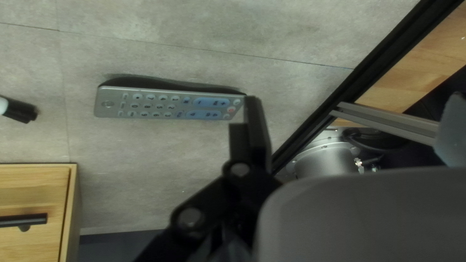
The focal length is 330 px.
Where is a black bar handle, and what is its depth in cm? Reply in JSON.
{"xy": [22, 220], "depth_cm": 35.8}
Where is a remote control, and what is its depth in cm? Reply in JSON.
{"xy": [133, 97], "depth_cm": 30.3}
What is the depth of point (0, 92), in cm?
30.8
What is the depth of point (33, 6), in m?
0.239
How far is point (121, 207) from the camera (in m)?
0.626
